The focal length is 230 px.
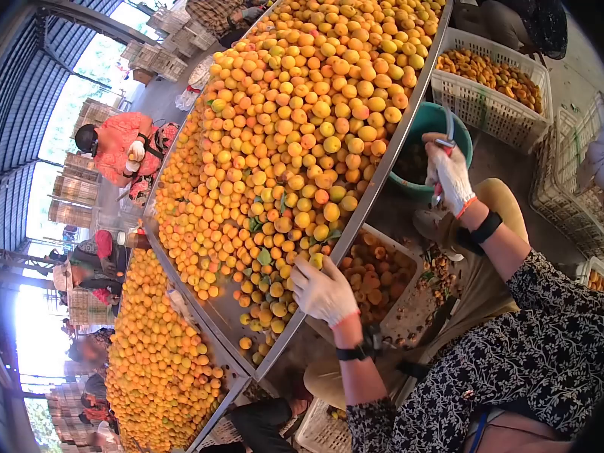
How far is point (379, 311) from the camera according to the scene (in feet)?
1.92

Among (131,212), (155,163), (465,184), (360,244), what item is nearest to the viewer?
(465,184)

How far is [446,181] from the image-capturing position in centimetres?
32.2

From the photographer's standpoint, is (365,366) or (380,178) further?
(380,178)

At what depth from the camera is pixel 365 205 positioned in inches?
18.60

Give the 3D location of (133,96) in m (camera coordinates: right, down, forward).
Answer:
(-3.853, -3.082, 3.661)

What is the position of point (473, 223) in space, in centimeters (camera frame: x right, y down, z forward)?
(28.7, -0.7, 31.0)

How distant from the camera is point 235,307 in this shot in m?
0.67

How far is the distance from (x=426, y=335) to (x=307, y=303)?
2.008ft

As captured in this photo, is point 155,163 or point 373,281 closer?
point 373,281

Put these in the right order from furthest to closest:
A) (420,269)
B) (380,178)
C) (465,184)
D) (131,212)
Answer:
1. (131,212)
2. (420,269)
3. (380,178)
4. (465,184)

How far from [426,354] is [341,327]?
0.732ft

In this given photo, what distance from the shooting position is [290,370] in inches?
36.16

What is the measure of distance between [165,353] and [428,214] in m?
1.14

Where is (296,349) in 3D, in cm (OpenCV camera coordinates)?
(-2.0, 54.8, 93.2)

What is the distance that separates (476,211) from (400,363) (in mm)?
389

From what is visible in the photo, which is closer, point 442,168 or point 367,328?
point 442,168

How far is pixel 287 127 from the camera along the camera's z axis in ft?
1.80

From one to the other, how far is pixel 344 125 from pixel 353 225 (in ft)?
0.76

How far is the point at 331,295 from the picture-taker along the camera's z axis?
0.39 metres

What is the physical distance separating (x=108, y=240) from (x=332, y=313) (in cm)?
144.3

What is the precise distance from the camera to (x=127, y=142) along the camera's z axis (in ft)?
3.33

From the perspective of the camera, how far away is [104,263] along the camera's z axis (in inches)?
37.05
